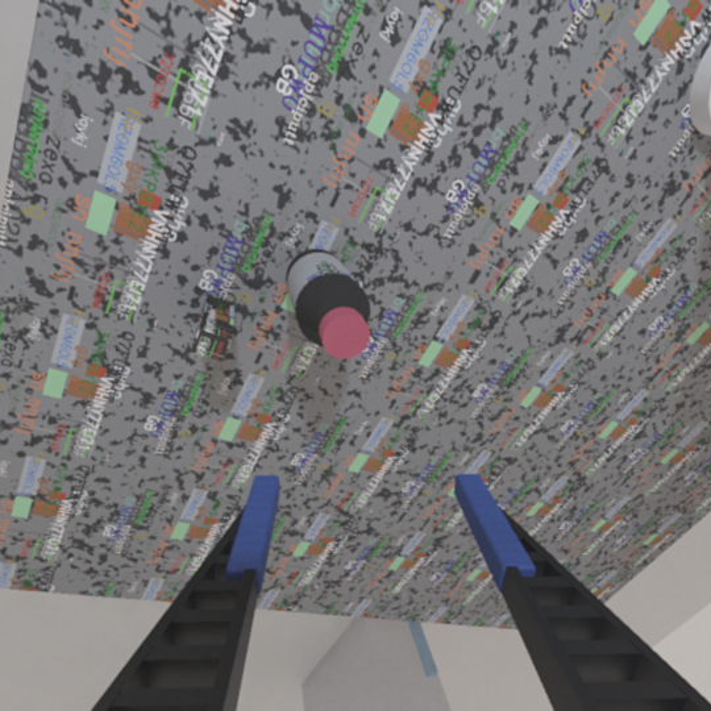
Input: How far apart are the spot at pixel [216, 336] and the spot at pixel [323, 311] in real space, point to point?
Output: 3.2 in
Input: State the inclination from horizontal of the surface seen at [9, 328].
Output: 0 deg
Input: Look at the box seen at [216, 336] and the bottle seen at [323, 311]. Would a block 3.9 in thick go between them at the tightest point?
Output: No
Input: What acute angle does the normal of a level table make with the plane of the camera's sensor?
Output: 58 deg
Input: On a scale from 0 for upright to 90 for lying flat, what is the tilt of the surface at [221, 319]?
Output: 0 deg
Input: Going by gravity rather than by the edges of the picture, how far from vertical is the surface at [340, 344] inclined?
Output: 90 deg
